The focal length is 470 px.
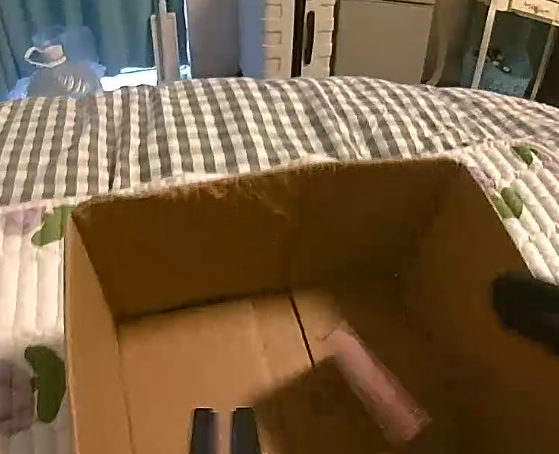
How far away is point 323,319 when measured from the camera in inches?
11.98

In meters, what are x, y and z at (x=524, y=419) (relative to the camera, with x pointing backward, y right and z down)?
(-0.215, 0.137, 0.097)

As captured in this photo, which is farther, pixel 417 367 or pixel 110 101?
pixel 110 101

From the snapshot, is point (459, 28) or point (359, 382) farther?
point (459, 28)

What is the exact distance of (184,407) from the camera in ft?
0.843

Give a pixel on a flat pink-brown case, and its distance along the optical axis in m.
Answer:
(378, 384), 0.243 m

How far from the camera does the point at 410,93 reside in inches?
19.97

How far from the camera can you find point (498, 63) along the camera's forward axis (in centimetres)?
191.1

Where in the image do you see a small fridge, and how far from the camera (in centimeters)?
[381, 8], 163.1 centimeters

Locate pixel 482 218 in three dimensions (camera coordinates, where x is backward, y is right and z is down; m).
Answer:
(-0.250, 0.115, -0.008)

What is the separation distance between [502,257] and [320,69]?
1.630m

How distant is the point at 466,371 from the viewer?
26.9 centimetres

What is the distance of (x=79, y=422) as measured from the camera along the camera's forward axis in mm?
145

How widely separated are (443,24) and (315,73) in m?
0.744

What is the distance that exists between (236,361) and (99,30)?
199.4cm

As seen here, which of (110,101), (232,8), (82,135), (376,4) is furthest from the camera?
(232,8)

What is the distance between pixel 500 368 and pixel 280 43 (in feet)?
5.235

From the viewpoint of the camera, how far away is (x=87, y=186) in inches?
14.35

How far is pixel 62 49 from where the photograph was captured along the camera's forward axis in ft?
4.268

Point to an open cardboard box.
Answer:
[90, 330]
